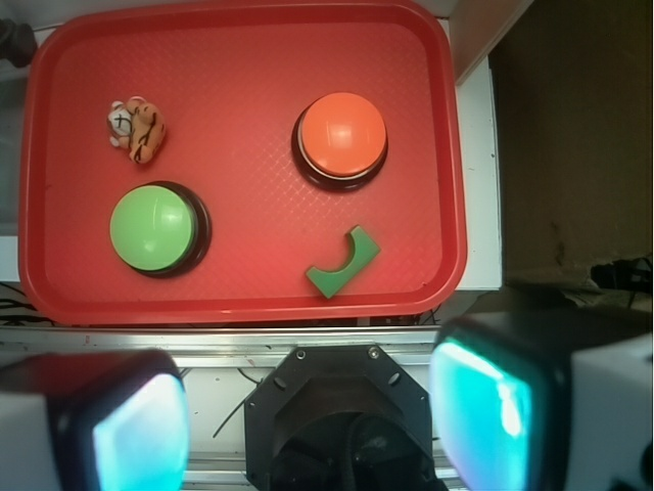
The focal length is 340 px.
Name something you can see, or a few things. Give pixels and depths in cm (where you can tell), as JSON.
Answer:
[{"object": "black mount", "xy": [337, 409]}, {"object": "red tray", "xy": [245, 51], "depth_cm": 31.4}, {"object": "orange button", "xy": [342, 136], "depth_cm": 28.2}, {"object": "pale green button", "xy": [155, 227], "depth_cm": 27.2}, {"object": "green block", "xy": [352, 268], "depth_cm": 29.3}, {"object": "plush tiger", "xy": [138, 127], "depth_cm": 28.1}]

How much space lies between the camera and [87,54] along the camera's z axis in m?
0.308

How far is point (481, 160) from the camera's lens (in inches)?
13.04

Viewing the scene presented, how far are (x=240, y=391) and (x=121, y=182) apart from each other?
0.220 metres

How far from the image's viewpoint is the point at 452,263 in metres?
0.305

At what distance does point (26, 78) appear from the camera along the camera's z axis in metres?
0.308

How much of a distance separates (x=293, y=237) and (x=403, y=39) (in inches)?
8.84

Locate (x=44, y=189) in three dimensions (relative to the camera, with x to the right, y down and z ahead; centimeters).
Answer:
(-25.1, -5.7, 30.1)

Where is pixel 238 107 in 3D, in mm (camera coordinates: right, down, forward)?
(-67, -133, 310)

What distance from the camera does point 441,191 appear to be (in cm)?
31.4

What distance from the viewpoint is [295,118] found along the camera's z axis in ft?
1.025

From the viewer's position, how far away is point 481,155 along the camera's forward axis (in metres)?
0.331

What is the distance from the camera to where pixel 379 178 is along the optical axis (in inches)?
12.33

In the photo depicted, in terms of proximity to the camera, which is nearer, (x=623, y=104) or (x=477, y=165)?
(x=623, y=104)

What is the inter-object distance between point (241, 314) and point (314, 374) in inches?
3.15

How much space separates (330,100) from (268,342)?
0.702ft
